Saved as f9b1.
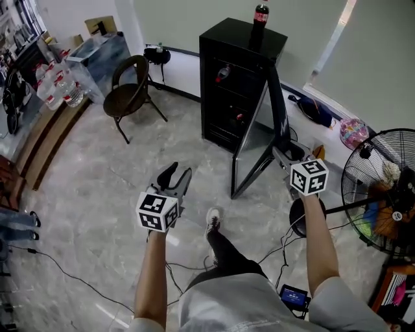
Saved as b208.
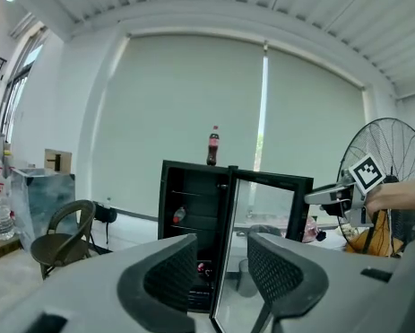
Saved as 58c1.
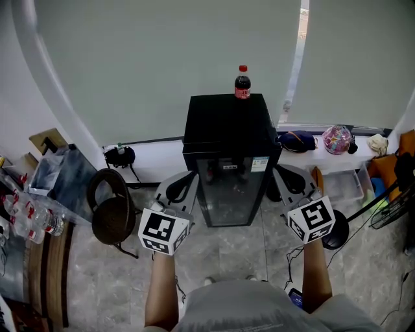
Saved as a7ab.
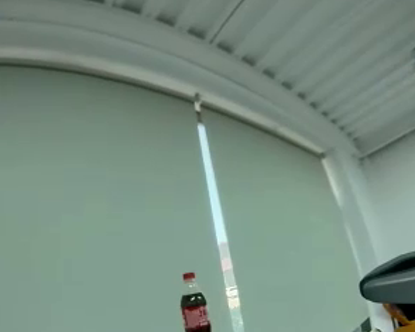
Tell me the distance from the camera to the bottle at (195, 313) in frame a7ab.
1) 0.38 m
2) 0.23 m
1) 0.38 m

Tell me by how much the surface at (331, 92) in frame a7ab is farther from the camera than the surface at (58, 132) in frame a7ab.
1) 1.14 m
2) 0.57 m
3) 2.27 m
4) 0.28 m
1) 1.14 m

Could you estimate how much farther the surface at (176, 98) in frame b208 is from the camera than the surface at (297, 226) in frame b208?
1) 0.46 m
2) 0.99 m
2) 0.99 m

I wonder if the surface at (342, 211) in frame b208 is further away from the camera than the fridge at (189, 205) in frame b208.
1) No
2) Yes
1) No

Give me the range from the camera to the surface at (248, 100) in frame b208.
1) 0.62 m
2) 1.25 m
2) 1.25 m

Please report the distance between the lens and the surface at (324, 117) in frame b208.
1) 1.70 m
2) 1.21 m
2) 1.21 m

